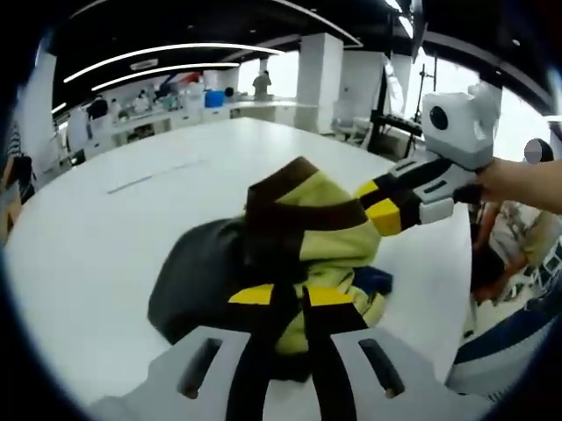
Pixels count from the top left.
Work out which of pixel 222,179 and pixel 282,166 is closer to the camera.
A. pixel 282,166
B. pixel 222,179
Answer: B
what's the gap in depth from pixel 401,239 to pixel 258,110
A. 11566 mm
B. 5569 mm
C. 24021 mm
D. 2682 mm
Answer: D
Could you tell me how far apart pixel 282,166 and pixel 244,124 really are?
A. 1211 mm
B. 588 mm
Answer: B
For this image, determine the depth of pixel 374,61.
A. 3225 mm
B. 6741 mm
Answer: A
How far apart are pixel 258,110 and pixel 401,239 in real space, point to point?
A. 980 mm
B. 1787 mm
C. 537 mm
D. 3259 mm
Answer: D
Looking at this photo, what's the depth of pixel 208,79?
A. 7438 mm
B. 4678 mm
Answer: B
